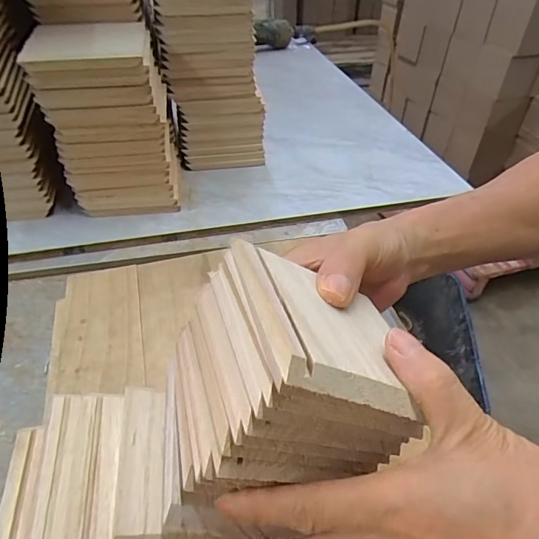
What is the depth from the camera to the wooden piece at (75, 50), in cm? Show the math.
Edges: (21, 50), (149, 45)
Physical span across the line of sight ≈ 11.2 cm
Apparent span = √((149 - 21)² + (50 - 45)²) = 128 px
Focal length ≈ 440 px
Depth = focal length × physical span / apparent span = 440 × 11.2 / 128 = 38.5 cm
